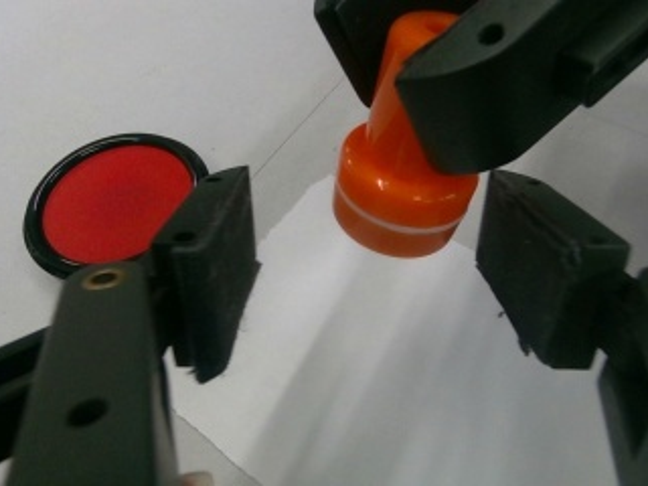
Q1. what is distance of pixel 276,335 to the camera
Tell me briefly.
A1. Approximately 150 millimetres.

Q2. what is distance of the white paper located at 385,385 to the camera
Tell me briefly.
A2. Approximately 140 millimetres.

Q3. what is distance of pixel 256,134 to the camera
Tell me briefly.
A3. Approximately 200 millimetres.

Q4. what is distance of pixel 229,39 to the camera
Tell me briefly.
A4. Approximately 238 millimetres.

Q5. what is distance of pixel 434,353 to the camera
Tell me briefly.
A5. Approximately 145 millimetres.

